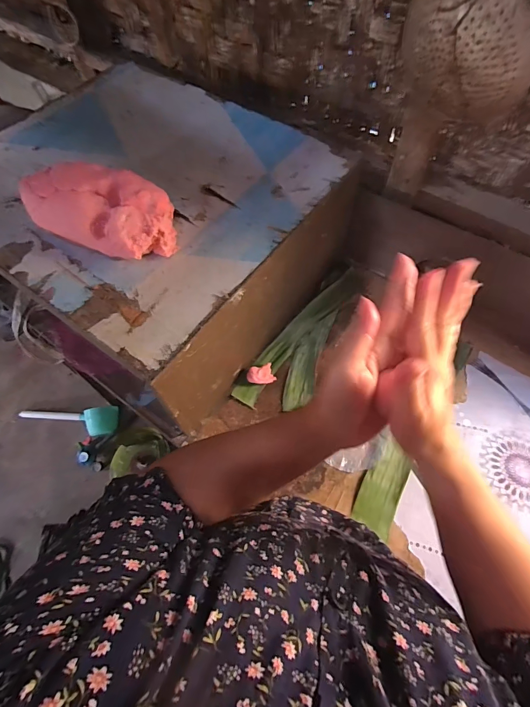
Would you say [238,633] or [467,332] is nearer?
[238,633]

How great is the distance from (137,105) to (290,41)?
0.340 metres

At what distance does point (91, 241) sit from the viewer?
1.599 feet

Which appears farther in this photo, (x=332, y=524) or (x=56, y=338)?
(x=56, y=338)

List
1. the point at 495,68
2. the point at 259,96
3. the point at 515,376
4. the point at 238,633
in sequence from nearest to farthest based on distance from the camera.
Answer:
the point at 238,633 < the point at 495,68 < the point at 515,376 < the point at 259,96

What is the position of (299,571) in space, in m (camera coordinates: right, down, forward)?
(0.027, 0.170, 0.286)

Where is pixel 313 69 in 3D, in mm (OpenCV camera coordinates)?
(103, -599, 774)

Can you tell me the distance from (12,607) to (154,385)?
0.263 metres

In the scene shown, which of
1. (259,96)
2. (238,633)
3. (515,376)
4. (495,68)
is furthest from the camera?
(259,96)

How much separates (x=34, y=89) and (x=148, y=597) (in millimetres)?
1550

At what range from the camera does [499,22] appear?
1.316 ft

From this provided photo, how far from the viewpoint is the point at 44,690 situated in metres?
0.163

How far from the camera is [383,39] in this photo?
664mm

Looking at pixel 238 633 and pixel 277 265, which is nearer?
pixel 238 633

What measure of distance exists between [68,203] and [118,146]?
0.778ft

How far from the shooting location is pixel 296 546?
0.993 ft

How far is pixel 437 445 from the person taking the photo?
279 mm

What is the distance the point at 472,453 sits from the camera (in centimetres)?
61.8

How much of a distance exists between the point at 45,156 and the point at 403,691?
0.867 metres

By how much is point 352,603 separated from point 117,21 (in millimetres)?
1367

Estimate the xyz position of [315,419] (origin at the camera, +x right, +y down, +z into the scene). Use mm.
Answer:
(40, 52, 292)

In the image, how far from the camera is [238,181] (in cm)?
60.8

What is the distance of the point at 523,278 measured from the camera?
665 mm
